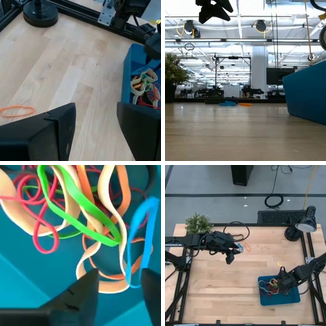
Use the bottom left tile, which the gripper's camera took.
How much distance lies between the spot at pixel (102,292) and the spot at pixel (71,270), point to point? (Unit: mm) Just the number.
41
If I'm looking through this camera, how far away is the spot at pixel (111,325)? (Unit: mm) Just the number.
178
Compute the depth of the spot at pixel (71,270) in camera coordinates. (Unit: mm) Just the number.
174
What is the direct line distance between the spot at pixel (126,274) and the spot at pixel (149,237)? (Unit: mm) Just the number.
38
